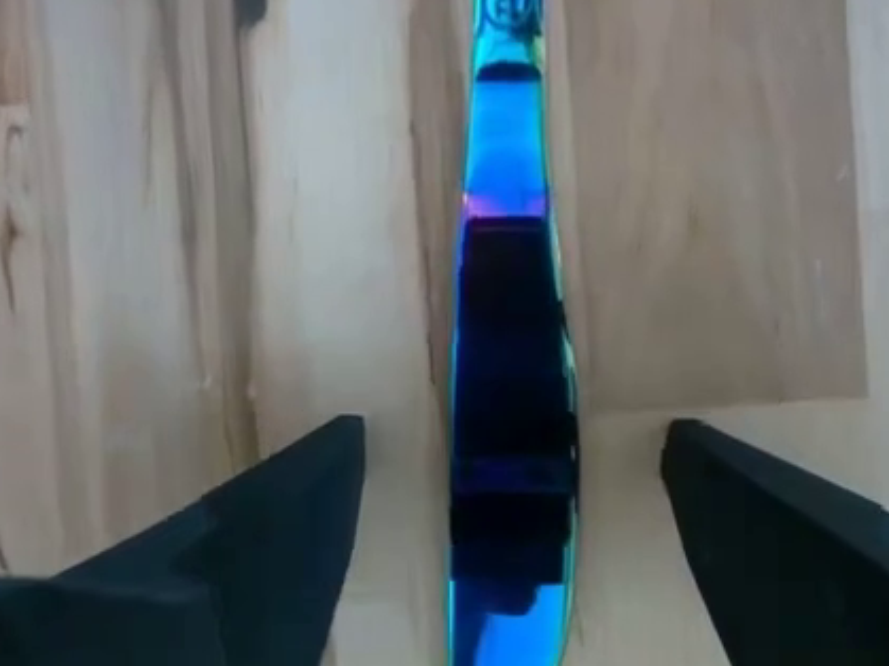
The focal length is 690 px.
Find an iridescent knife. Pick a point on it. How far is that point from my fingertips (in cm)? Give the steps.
Where the fingertips would meet: pixel (509, 445), depth ≈ 11.0 cm
Iridescent knife: pixel (512, 448), depth ≈ 10.4 cm
Forward = object depth - fingertip depth = 10.4 - 11.0 = -0.6 cm
Right of the fingertips ≈ 0.0 cm
Down from the fingertips ≈ 0.0 cm
Straight-line distance = sqrt(forward^2 + right^2 + down^2) = sqrt((-0.6)^2 + 0.0^2 + 0.0^2) = 0.6 cm
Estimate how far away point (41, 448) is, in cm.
10.8
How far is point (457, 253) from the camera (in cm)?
10.4
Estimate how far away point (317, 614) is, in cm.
8.1
